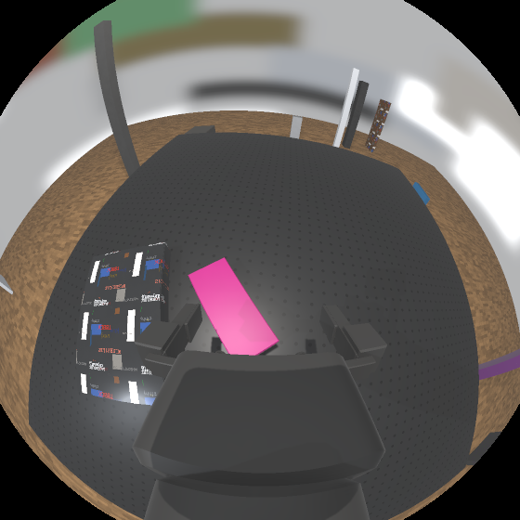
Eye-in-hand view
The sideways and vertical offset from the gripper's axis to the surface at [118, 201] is 34.0 cm to the left and 12.5 cm up.
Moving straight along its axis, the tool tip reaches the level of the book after 2.6 cm.
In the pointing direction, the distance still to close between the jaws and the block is 5.1 cm.
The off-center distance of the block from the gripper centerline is 3.2 cm to the left.
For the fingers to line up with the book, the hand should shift 17.5 cm to the left.
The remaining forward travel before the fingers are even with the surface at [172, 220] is 18.4 cm.
